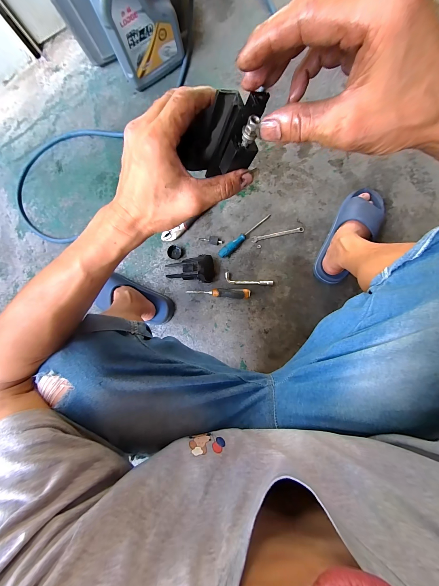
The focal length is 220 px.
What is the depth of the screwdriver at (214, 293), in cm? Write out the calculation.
Edges: (186, 292), (251, 292)
True span parallel to the image plane ≈ 19.5 cm
Apparent span = 251 - 186 = 65 px
Distance from the camera = focal length · true span / apparent span = 220 · 19.5 / 65 = 66.0 cm
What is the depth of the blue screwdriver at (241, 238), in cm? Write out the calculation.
Edges: (221, 258), (270, 214)
True span parallel to the image plane ≈ 19.9 cm
Apparent span = √((270 - 221)² + (258 - 214)²) = 66 px
Distance from the camera = focal length · true span / apparent span = 220 · 19.9 / 66 = 66.3 cm
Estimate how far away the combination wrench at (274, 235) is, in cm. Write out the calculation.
Edges: (251, 240), (304, 229)
True span parallel to the image plane ≈ 16.4 cm
Apparent span = √((304 - 251)² + (240 - 229)²) = 54 px
Distance from the camera = focal length · true span / apparent span = 220 · 16.4 / 54 = 66.8 cm
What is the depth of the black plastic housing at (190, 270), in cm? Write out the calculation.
Edges: (165, 266), (214, 266)
True span parallel to the image plane ≈ 14.6 cm
Apparent span = 214 - 165 = 49 px
Distance from the camera = focal length · true span / apparent span = 220 · 14.6 / 49 = 65.6 cm
